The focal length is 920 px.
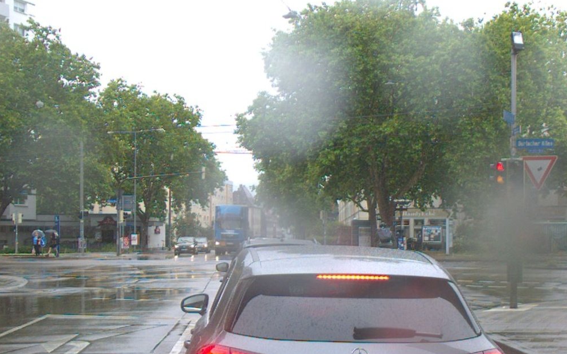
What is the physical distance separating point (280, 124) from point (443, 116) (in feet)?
41.3

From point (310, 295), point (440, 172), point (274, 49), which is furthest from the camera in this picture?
point (440, 172)

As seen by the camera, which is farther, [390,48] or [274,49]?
[274,49]

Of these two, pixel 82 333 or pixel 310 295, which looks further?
pixel 82 333

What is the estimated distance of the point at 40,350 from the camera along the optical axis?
41.2 ft

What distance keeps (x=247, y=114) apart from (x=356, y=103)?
31.4 feet

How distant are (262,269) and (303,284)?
0.71 ft

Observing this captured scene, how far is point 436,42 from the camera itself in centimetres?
6297

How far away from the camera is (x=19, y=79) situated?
260 feet

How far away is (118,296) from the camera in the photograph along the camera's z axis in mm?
70475

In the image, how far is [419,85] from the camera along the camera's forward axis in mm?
70746

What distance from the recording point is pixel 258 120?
64.3 metres

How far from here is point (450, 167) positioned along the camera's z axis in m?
73.4

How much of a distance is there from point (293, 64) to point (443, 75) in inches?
395

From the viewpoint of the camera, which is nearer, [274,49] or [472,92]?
[472,92]

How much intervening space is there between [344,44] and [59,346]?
168ft

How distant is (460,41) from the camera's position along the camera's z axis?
6050 centimetres

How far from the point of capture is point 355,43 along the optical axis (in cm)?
6198

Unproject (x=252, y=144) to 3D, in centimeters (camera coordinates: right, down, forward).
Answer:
(-218, -217, 6470)

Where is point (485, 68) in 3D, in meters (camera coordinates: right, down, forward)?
(13.42, -6.84, 61.52)

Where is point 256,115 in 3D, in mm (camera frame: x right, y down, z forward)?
(-1946, -4231, 67061)

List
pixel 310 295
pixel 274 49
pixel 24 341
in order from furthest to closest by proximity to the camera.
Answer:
pixel 274 49 → pixel 24 341 → pixel 310 295

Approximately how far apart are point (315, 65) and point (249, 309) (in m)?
59.1
